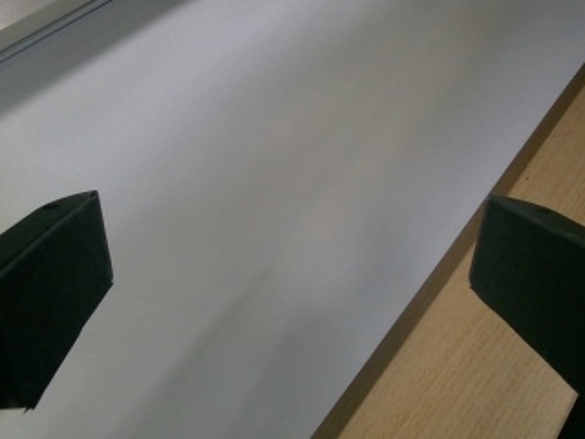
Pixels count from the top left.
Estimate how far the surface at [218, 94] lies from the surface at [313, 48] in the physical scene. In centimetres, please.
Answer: 6.0 cm or so.
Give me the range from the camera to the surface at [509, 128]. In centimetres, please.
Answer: Its depth is about 18.4 cm.
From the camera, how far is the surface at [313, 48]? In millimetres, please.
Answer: Roughly 217 mm from the viewpoint.
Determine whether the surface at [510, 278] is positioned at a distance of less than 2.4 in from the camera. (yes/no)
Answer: No
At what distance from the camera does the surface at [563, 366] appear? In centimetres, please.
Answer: Depth: 7.4 cm.
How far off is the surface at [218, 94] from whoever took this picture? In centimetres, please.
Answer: Estimated at 19.9 cm.
